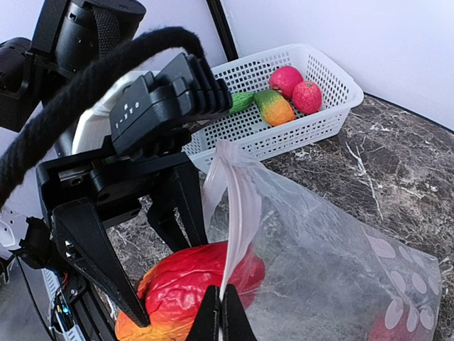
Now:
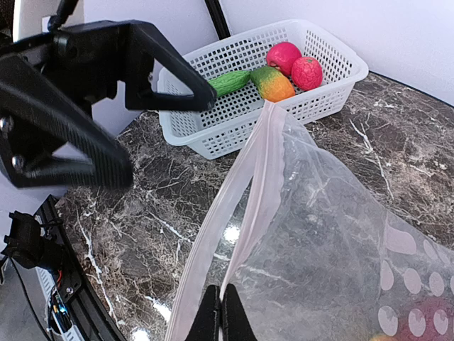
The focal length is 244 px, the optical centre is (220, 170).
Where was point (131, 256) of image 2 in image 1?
[134, 263]
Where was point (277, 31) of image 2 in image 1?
[281, 55]
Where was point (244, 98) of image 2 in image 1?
[247, 119]
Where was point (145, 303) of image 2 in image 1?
hidden
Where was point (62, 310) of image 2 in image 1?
[65, 310]
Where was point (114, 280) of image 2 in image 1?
hidden
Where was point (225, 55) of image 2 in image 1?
[230, 77]
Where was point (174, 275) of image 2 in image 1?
hidden
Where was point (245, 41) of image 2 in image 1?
[250, 64]
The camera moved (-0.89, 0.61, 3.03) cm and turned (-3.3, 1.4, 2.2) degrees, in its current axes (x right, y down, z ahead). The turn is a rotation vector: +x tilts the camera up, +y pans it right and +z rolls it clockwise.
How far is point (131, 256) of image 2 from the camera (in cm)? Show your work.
Match in image 1: (134, 263)
Lens distortion: too large to triangulate
Estimated depth ≈ 37.9 cm
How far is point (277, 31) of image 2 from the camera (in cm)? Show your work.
Match in image 1: (281, 55)
Lens distortion: too large to triangulate
Estimated depth ≈ 47.3 cm
